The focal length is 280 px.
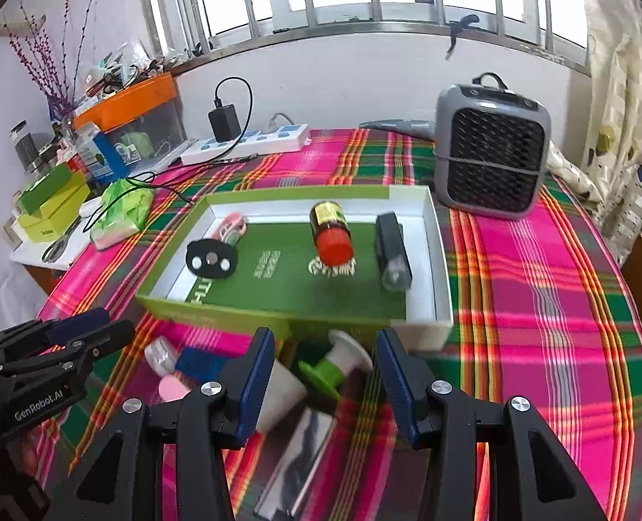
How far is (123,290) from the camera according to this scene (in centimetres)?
25.3

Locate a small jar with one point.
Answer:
(162, 353)

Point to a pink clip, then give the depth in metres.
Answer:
[231,227], 0.262 metres

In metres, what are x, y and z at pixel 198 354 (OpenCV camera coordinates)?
(-0.086, 0.065, 0.172)

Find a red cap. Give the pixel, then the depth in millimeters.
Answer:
[332,232], 217 millimeters

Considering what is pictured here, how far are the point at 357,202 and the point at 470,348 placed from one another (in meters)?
0.169

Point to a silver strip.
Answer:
[298, 462]

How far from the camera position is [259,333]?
10.9 centimetres

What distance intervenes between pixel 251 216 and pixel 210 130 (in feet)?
1.709

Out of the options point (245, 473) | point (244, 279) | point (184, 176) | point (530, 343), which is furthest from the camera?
point (184, 176)

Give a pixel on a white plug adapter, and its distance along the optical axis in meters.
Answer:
(280, 395), 0.142 meters

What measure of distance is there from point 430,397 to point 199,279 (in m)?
0.227

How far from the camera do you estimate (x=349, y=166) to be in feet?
1.204

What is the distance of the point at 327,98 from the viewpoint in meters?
0.552

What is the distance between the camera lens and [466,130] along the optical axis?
199 millimetres

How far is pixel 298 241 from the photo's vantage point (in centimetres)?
25.9

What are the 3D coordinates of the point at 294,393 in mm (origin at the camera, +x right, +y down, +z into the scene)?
(-15, 76, 144)

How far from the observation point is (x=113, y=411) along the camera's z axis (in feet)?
0.498

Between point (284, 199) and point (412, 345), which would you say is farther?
point (284, 199)

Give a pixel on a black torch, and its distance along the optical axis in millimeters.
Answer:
(392, 247), 199 millimeters

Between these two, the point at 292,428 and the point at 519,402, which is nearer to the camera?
the point at 519,402

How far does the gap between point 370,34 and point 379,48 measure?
0.122 feet

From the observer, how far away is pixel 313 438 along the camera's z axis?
13.7 cm
